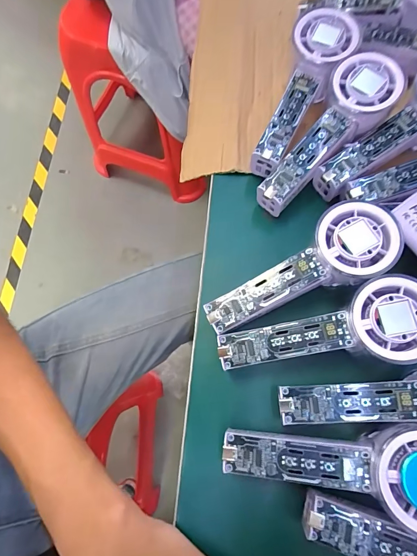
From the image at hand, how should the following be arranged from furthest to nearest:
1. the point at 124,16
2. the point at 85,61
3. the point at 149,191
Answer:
the point at 149,191, the point at 85,61, the point at 124,16

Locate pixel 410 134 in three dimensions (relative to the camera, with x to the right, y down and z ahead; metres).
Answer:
(0.168, -0.119, 0.281)

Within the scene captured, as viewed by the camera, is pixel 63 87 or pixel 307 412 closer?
pixel 307 412

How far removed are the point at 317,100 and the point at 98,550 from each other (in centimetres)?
41.2

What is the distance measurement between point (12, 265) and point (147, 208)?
0.51 metres

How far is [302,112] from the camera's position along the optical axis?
0.30 m

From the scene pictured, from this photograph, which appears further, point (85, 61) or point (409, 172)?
point (85, 61)

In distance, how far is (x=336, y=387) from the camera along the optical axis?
0.23 m

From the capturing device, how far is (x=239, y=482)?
10.12 inches

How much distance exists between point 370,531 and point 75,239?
3.706ft

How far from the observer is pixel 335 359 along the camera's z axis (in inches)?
10.06

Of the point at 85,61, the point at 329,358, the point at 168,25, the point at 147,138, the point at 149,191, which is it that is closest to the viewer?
the point at 329,358

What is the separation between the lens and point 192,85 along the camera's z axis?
378mm

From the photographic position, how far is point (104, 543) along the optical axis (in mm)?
229

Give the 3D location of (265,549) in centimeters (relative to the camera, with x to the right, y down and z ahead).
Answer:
(4.0, 19.3, 24.0)

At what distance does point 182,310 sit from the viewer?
483 millimetres

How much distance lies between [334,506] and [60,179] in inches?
52.44

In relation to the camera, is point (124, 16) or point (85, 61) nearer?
point (124, 16)

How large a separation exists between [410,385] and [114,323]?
351 mm

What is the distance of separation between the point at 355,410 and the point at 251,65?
0.33 meters

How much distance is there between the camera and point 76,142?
4.450ft

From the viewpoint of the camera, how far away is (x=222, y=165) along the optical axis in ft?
1.04

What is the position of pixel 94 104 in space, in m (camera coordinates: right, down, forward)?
(-0.350, -0.533, 1.045)
